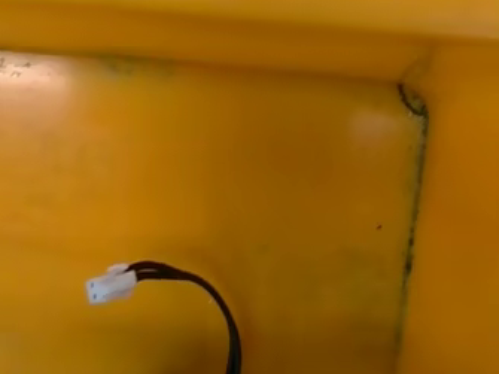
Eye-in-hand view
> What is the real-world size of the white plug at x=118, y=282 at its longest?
13 millimeters
